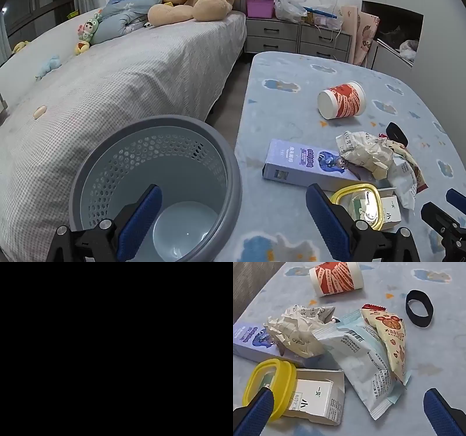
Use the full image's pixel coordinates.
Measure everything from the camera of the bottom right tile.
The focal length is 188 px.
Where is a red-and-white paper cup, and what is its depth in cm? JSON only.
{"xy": [337, 278], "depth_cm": 28.9}
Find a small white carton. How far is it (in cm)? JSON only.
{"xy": [315, 401], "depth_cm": 16.6}
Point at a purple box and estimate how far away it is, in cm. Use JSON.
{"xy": [248, 342], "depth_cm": 22.3}
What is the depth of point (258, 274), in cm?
67.0
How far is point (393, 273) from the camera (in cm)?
36.4
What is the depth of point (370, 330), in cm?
20.2
